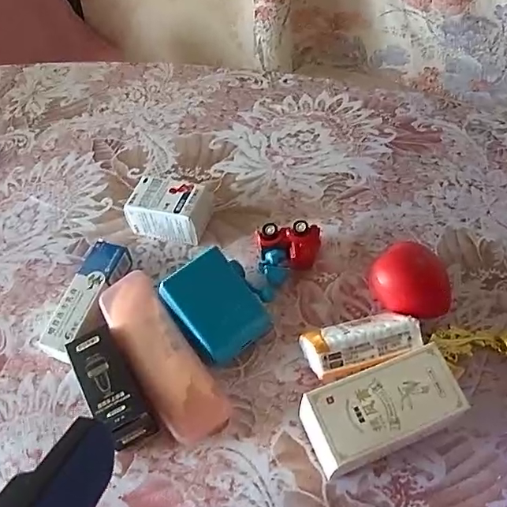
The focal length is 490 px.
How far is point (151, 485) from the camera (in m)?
0.305
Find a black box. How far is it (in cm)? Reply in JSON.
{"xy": [114, 398], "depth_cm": 30.6}
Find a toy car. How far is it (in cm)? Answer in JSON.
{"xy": [299, 241], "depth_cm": 39.5}
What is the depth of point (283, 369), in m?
0.358
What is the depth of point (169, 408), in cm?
31.6
